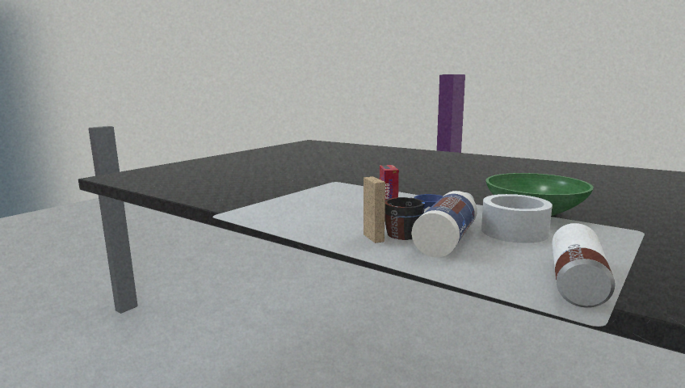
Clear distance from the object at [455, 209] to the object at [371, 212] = 5.0cm
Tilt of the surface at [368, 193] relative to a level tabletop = 90°
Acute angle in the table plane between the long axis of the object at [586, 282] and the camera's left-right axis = 68°
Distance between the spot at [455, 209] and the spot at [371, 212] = 11.8cm
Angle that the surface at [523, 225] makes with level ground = 90°
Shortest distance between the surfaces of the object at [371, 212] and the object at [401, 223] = 1.1cm
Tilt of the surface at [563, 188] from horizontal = 50°
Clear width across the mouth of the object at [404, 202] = 5.2cm
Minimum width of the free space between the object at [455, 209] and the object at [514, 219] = 0.9cm
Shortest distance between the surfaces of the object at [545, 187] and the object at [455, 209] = 4.7cm
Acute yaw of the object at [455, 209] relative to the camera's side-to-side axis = 63°
